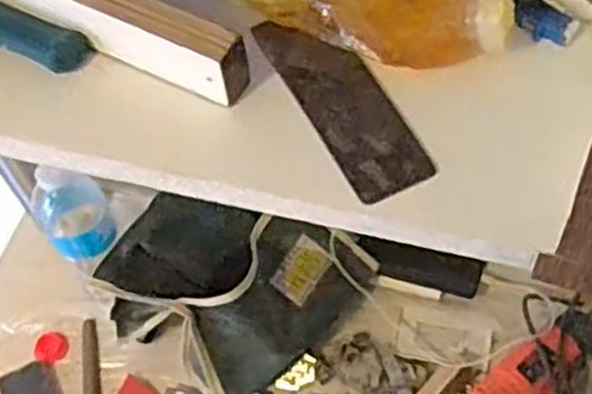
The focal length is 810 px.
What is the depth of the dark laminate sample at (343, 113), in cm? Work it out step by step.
Edge pixels: (269, 22), (387, 199)
Real span ~ 11.1 cm
Span in the image = sqrt((387 - 269)**2 + (199 - 22)**2) = 213 px
Depth = focal length * real span / span in the image = 810 * 11.1 / 213 = 42.2 cm
